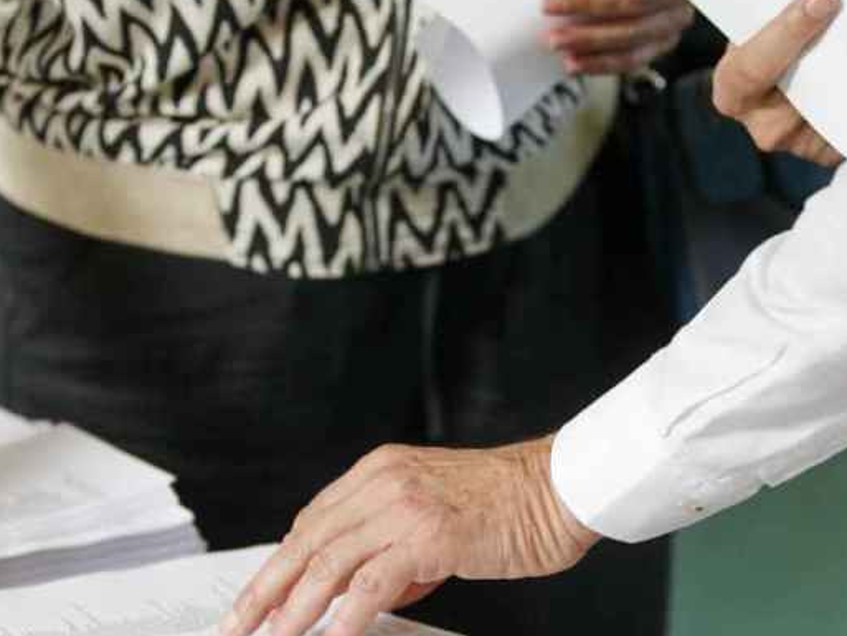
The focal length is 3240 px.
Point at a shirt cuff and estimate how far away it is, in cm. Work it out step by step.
Location: (634, 468)
Edge pixels: (562, 431), (719, 511)
Span in the image = √((719 - 562)² + (511 - 431)²) = 176 px
Actual span ≈ 8.0 cm
Depth = focal length · actual span / span in the image = 3240 · 8.0 / 176 = 147.3 cm
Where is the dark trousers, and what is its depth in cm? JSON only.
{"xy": [349, 397], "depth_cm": 195.5}
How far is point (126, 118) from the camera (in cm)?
187.6
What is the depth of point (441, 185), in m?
1.933
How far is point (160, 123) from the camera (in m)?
1.869
